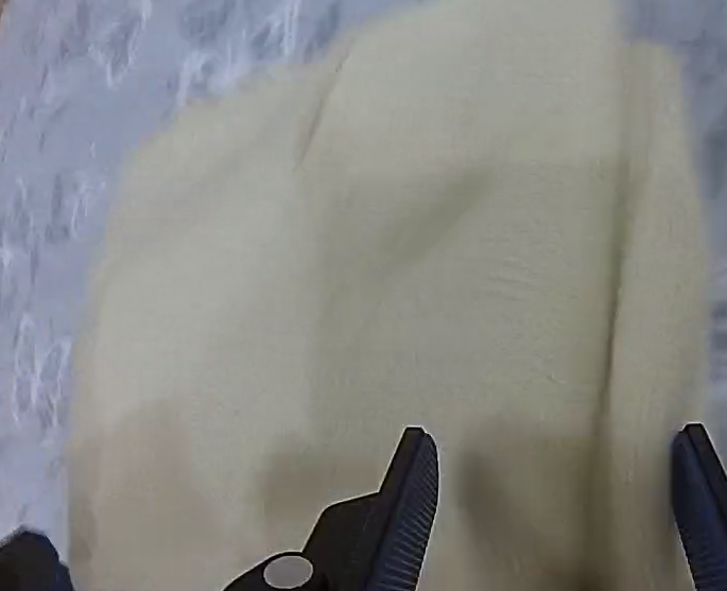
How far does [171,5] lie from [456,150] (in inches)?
15.13

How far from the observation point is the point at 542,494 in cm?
13.5

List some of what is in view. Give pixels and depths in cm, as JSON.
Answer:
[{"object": "garment", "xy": [388, 261], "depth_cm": 17.6}]

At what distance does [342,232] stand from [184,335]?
0.245 feet

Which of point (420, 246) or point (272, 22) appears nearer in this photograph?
point (420, 246)

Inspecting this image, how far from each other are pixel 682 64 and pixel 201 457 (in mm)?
206

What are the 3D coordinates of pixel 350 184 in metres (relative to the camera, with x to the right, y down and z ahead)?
(-0.004, -0.032, 0.192)

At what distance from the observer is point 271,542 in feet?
0.588

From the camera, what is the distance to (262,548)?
181 millimetres

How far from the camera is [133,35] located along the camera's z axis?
48.8 centimetres

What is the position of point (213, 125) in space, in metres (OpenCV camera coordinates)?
(-0.064, -0.068, 0.262)

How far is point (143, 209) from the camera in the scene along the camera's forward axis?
27.3cm

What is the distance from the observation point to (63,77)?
22.76 inches

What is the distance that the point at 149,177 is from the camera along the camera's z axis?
11.05 inches

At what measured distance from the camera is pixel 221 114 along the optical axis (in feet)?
0.857

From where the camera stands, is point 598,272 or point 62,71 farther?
point 62,71

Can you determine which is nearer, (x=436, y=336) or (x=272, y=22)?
(x=436, y=336)

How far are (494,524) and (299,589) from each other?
71mm
